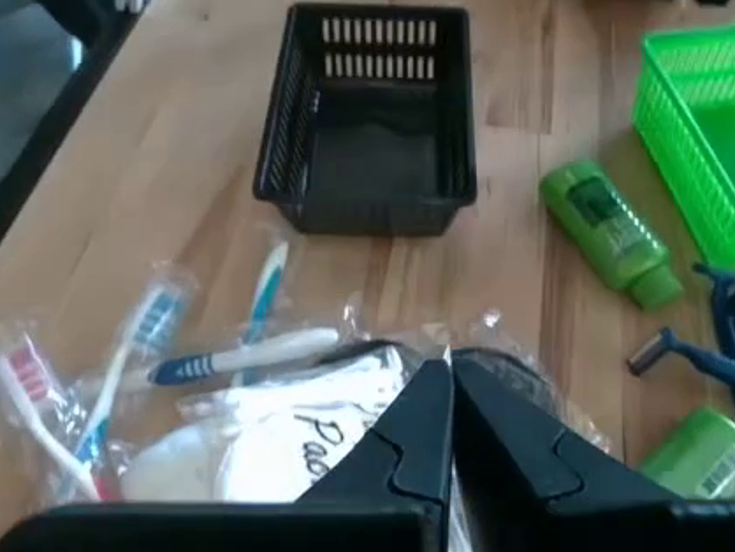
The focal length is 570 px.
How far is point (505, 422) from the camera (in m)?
0.076
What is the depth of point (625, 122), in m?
0.378
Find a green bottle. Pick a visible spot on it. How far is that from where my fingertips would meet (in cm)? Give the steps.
Where the fingertips would meet: pixel (459, 375), depth ~ 10.9 cm
Green bottle: pixel (625, 252), depth ~ 30.3 cm
Forward = object depth - fingertip depth = 30.3 - 10.9 = 19.4 cm
Right of the fingertips ~ 10.7 cm
Down from the fingertips ~ -3.3 cm
Distance = sqrt(forward**2 + right**2 + down**2) = sqrt(19.4**2 + 10.7**2 + (-3.3)**2) = 22.4 cm
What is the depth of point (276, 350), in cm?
27.3
